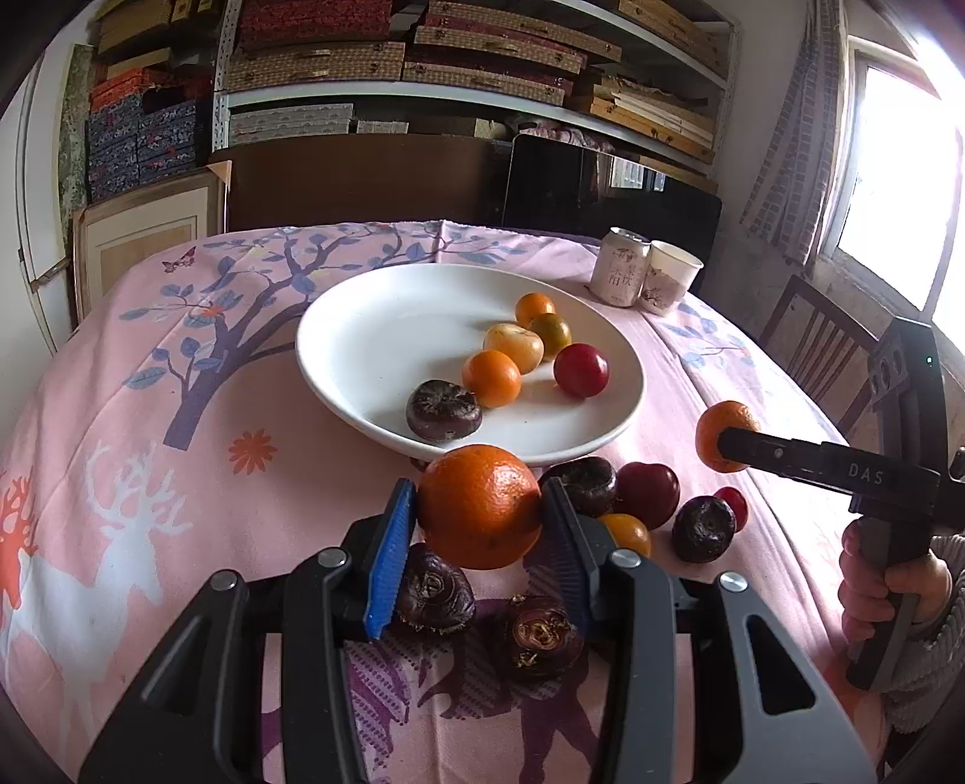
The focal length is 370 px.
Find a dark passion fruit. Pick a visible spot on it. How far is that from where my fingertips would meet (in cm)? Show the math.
Where the fingertips would meet: pixel (476, 494), depth ≈ 13.1 cm
Dark passion fruit: pixel (444, 410), depth ≈ 19.7 cm
Ahead = object depth − fingertip depth = 19.7 − 13.1 = 6.6 cm
Right of the fingertips ≈ -1.8 cm
Down from the fingertips ≈ -2.8 cm
Straight-line distance = √(ahead² + right² + down²) = √(6.6² + (-1.8)² + (-2.8)²) = 7.4 cm
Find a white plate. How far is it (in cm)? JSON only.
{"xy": [362, 326], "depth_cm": 28.9}
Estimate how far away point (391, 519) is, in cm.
9.1
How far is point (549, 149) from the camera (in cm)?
93.7
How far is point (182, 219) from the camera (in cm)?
73.7
